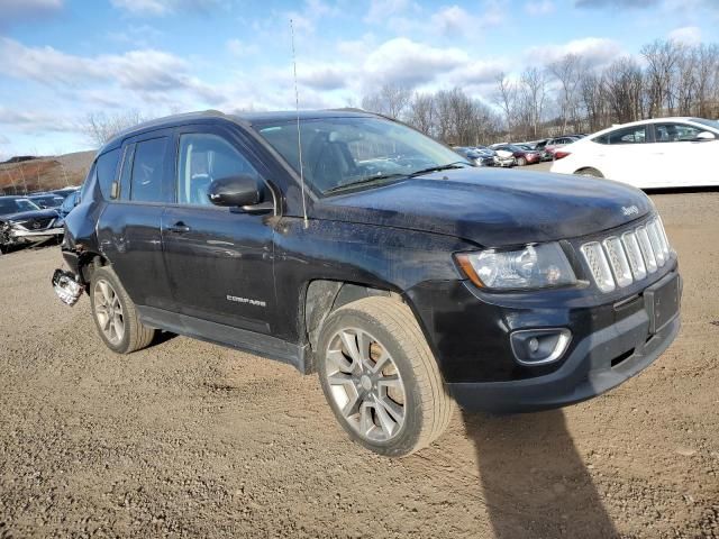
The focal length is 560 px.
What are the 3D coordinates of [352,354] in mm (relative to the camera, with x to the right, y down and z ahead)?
(-38, 441, 2889)

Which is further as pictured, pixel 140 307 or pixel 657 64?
pixel 657 64

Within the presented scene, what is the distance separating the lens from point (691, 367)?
3.50m

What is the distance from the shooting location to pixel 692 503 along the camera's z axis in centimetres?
229

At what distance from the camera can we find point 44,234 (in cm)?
1536

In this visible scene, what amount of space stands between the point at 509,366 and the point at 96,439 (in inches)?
100

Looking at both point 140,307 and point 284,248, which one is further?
point 140,307

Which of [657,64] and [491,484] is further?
[657,64]

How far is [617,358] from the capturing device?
8.20 feet

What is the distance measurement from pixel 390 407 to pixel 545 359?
2.73 feet

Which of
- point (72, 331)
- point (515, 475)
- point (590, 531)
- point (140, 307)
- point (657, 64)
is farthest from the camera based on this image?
point (657, 64)

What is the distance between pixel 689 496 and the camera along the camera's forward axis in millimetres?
2334

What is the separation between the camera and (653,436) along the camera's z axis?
281cm

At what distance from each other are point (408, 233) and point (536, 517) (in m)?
1.33

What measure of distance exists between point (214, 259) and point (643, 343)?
2418 millimetres

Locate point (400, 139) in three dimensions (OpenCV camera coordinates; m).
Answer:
(0.30, -0.94, 4.03)

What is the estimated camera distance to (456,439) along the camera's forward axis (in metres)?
2.99

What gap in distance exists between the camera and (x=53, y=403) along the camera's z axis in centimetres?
404

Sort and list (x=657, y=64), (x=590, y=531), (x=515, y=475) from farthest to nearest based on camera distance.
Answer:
(x=657, y=64) → (x=515, y=475) → (x=590, y=531)

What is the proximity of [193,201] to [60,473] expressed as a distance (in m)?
1.77

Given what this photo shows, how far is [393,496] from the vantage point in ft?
8.41

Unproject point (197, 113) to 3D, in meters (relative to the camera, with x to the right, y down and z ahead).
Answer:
(-1.13, -1.08, 3.86)

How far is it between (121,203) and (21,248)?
1408 cm
